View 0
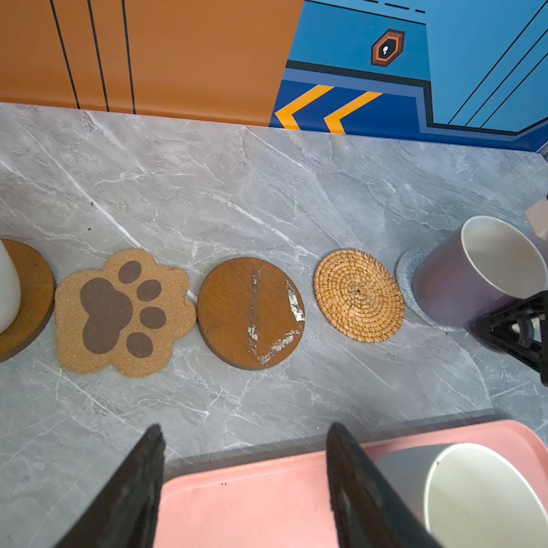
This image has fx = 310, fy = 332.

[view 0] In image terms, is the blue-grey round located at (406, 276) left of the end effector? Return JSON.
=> {"estimate": false}
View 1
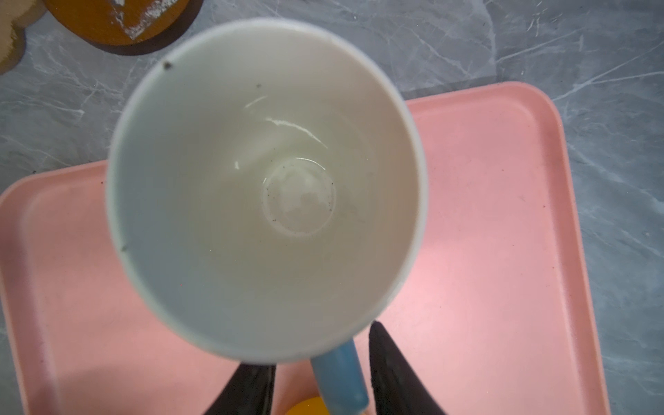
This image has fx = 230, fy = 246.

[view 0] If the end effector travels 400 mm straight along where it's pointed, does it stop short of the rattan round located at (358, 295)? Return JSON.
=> {"estimate": false}
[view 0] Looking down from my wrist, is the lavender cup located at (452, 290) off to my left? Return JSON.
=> {"estimate": false}
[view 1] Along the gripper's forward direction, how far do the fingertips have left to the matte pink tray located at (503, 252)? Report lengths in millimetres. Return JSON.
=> {"estimate_mm": 72}
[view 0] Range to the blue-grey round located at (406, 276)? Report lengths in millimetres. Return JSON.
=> {"estimate_mm": 380}
